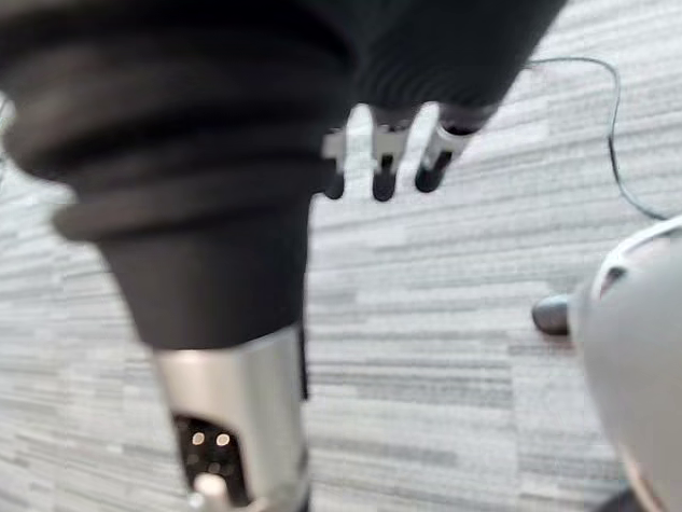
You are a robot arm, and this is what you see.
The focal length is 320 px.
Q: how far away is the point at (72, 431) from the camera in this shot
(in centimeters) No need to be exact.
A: 103 cm
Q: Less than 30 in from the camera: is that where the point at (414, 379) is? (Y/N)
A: Y
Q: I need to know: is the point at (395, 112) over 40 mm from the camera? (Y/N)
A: Y
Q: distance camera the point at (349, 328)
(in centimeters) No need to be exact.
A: 68 cm
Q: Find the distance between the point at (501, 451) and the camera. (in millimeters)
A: 543 mm
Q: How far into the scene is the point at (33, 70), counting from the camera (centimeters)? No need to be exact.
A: 4 cm
